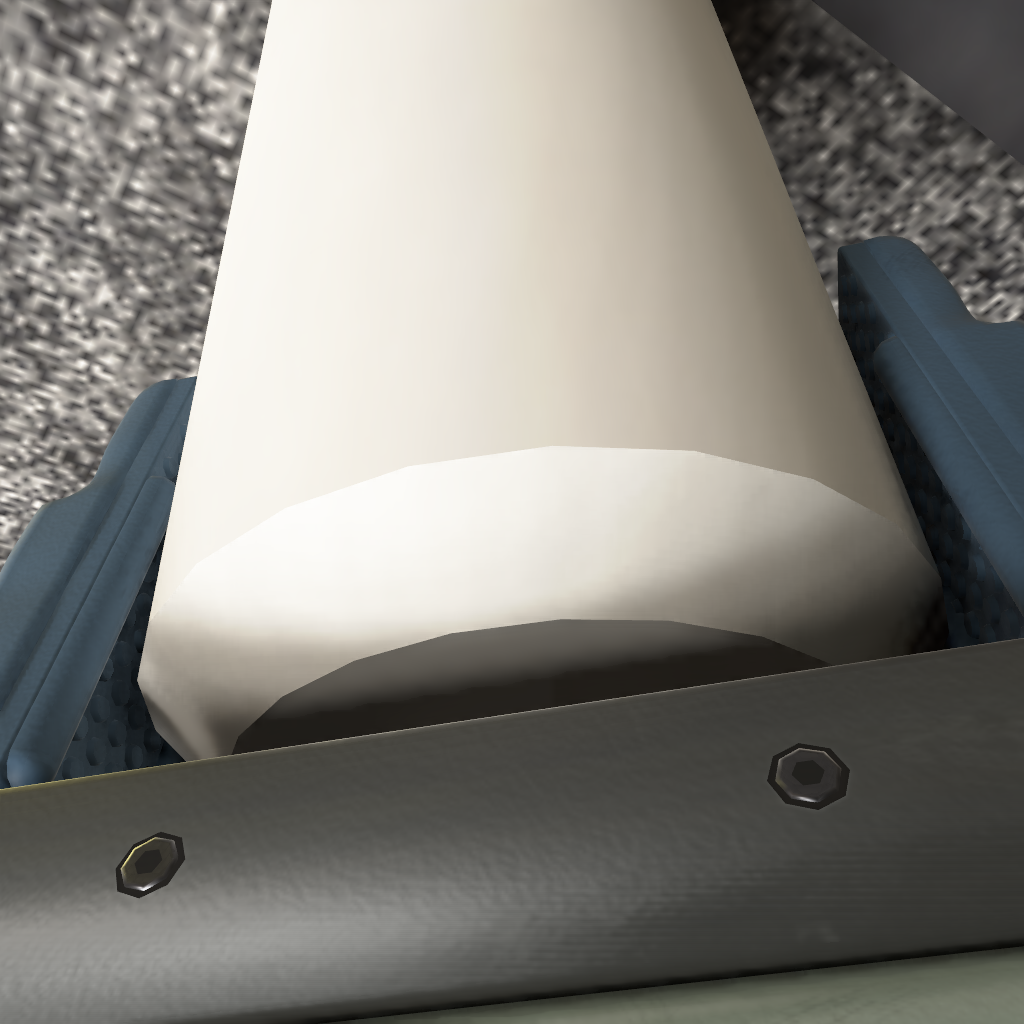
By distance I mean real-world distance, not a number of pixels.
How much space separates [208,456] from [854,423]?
6.4 centimetres

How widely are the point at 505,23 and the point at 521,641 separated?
0.082m

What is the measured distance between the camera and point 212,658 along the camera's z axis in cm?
9.1

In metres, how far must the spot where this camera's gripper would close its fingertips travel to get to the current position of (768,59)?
0.142

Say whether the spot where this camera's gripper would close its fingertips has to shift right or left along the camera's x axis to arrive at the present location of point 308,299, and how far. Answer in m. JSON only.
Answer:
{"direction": "left", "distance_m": 0.022}

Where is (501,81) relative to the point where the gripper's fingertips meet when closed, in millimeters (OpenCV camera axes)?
(-3, -31, -38)

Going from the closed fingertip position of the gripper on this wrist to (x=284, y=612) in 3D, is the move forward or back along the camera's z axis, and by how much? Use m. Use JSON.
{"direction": "back", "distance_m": 0.067}

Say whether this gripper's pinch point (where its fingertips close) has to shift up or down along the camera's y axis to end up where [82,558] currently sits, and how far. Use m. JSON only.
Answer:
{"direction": "down", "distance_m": 0.024}

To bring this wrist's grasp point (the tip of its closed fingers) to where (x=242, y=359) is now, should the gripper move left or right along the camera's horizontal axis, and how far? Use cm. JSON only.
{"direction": "left", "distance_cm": 3.0}

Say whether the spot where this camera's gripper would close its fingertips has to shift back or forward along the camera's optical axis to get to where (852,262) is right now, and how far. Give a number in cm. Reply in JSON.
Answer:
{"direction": "back", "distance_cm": 2.0}

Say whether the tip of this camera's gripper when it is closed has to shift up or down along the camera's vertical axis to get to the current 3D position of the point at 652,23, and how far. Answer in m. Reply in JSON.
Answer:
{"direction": "up", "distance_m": 0.047}

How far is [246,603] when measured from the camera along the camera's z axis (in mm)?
87

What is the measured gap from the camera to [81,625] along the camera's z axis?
0.349 feet

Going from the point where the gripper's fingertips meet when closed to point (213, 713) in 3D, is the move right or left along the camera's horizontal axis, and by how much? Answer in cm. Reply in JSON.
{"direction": "left", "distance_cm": 3.1}

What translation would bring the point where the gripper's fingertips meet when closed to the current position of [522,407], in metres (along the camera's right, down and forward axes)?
(-0.001, 0.010, -0.071)

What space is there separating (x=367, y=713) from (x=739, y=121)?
92 millimetres

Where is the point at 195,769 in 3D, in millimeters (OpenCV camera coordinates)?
(-23, 19, 71)

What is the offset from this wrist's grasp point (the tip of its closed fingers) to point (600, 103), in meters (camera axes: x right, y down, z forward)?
(0.008, -0.028, -0.039)

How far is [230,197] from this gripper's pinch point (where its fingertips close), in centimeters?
15.1

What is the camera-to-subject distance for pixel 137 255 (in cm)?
27.7
